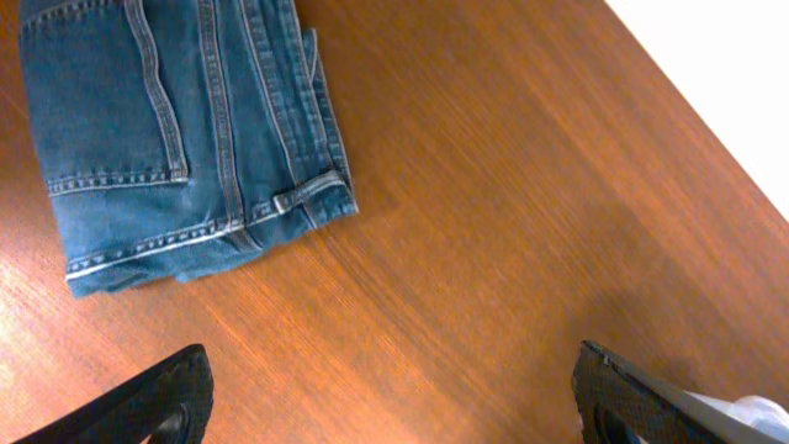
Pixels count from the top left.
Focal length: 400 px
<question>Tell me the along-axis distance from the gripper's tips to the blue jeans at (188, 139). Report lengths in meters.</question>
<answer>0.222 meters</answer>
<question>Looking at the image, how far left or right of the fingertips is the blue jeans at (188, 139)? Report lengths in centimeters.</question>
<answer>Left: 15.5 centimeters</answer>
